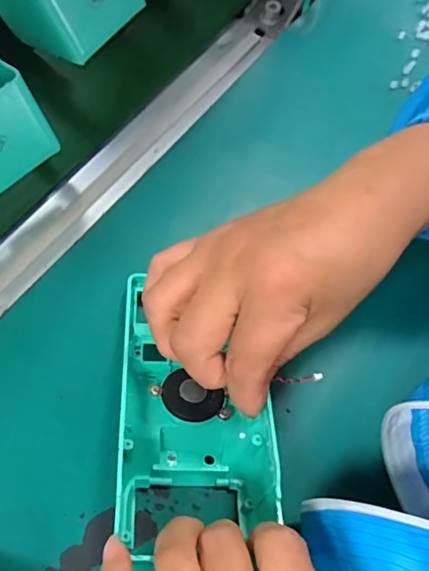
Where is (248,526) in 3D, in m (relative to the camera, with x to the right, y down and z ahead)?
(0.019, 0.134, 0.252)

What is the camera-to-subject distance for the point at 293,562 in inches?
7.15

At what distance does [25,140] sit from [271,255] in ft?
0.632

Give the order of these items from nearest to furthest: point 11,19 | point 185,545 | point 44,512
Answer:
point 185,545, point 44,512, point 11,19

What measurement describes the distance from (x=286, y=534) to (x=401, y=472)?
0.089 meters

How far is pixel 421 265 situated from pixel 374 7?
22.8 centimetres

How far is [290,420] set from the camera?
0.293 meters

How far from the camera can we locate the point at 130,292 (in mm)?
301

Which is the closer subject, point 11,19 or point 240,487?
point 240,487

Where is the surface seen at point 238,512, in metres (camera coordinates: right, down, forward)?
(0.014, 0.131, 0.261)

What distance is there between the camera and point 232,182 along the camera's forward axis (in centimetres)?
36.7

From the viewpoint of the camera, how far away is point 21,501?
0.815ft

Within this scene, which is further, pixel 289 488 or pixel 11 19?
pixel 11 19

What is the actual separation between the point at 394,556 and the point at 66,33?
369 mm

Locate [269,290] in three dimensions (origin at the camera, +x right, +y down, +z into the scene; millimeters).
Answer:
(22, 5, 208)

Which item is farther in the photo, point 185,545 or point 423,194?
point 423,194

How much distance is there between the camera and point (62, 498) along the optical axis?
253mm

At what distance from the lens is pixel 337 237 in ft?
0.739

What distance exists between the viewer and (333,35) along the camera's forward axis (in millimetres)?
419

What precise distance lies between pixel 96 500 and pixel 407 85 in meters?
0.375

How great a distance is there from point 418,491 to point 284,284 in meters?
0.139

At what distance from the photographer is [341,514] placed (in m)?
0.212

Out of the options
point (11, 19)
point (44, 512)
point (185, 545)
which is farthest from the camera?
point (11, 19)
